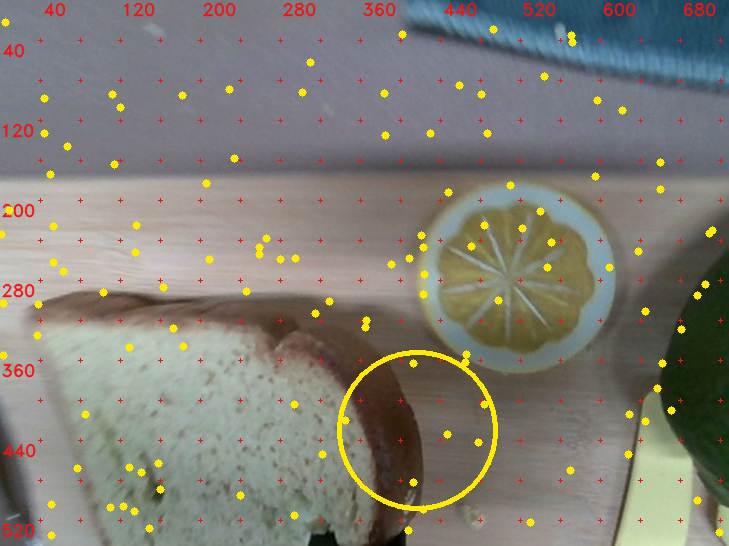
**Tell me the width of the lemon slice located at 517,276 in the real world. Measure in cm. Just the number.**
5.9

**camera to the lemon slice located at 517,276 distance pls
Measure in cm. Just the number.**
17.7

